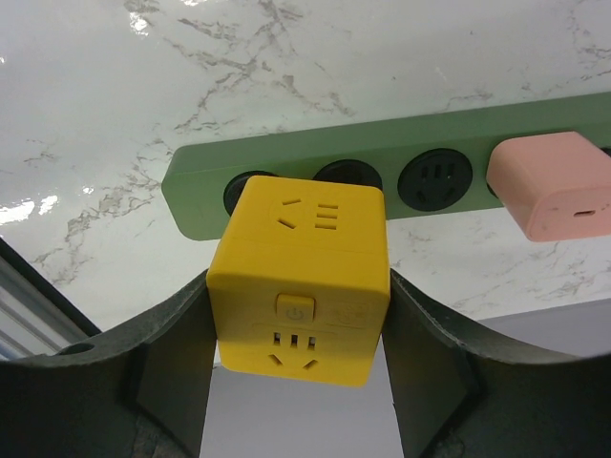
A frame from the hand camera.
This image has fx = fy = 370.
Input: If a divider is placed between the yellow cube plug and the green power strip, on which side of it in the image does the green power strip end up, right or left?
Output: left
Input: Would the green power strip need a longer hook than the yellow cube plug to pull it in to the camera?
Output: yes
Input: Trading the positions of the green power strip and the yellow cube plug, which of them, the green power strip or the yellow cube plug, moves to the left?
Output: the yellow cube plug
